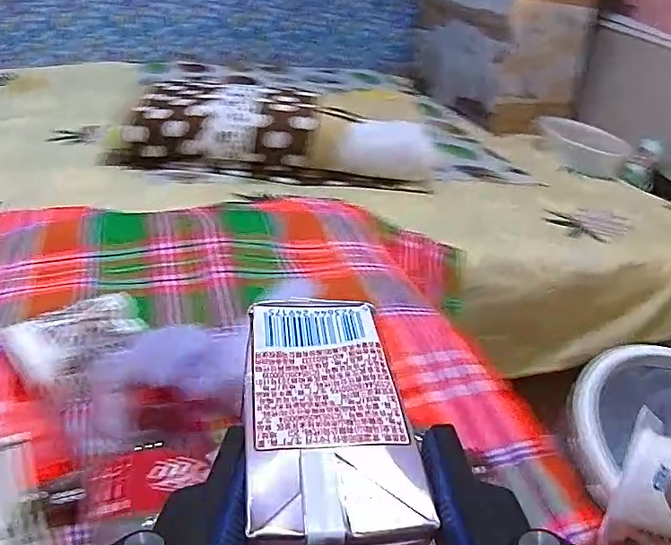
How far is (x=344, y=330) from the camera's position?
13.6 cm

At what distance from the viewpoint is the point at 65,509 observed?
220 millimetres

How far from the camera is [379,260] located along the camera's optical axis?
0.464 meters

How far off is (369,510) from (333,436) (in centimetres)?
1.9

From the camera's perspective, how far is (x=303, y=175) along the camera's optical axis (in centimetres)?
82.5

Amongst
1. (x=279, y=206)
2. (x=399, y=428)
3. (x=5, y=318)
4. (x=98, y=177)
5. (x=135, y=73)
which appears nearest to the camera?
(x=399, y=428)

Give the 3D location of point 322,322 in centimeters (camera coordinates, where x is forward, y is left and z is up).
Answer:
(13.9, 0.3, -1.3)

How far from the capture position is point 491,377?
0.352 metres

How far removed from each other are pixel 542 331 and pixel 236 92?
600mm

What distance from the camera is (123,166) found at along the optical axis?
2.575 feet

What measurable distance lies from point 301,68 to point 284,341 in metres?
1.456

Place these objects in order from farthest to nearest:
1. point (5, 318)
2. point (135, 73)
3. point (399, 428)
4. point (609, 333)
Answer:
1. point (135, 73)
2. point (609, 333)
3. point (5, 318)
4. point (399, 428)

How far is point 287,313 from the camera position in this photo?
0.460 feet

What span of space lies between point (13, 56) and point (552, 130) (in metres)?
1.331

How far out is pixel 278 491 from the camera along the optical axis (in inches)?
3.80

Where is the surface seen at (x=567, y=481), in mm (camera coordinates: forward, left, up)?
(285, -135, -121)

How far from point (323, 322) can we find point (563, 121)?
4.355ft

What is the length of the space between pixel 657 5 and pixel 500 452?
4.562 feet

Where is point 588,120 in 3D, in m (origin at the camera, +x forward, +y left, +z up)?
(1.380, -0.695, 0.427)

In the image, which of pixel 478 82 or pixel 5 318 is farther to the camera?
pixel 478 82

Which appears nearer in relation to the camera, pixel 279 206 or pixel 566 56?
pixel 279 206

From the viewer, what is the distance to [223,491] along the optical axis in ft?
0.298

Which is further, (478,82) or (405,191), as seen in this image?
(478,82)
